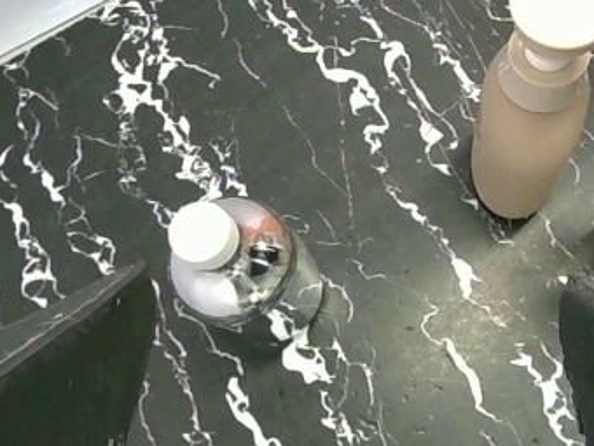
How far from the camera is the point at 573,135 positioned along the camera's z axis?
0.371 m

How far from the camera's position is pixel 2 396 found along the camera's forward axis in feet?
0.304

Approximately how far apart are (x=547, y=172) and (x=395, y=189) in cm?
13.1

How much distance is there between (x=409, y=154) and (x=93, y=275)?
9.92 inches

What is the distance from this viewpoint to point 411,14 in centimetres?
53.8

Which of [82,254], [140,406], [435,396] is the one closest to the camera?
[435,396]

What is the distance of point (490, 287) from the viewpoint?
467 millimetres

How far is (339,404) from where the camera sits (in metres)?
0.465

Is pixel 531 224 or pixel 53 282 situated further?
pixel 53 282

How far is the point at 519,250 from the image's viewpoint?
47.0cm

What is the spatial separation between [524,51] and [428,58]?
0.201 m

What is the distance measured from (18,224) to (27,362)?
0.486m

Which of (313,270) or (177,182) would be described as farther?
(177,182)

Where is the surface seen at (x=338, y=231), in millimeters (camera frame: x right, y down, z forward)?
(31, 6, 500)

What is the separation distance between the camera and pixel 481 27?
1.717ft

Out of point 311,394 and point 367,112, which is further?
point 367,112

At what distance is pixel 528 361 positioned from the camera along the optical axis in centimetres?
44.9

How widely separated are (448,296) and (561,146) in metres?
0.144

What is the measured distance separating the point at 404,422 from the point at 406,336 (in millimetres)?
56

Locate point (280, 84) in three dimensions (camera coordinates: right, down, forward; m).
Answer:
(-0.012, -0.109, 0.542)

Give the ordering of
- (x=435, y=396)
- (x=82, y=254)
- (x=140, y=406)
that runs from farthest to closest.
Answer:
(x=82, y=254) → (x=140, y=406) → (x=435, y=396)

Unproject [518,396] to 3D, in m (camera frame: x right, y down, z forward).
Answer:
(0.146, 0.114, 0.444)

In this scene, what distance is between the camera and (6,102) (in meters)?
0.586
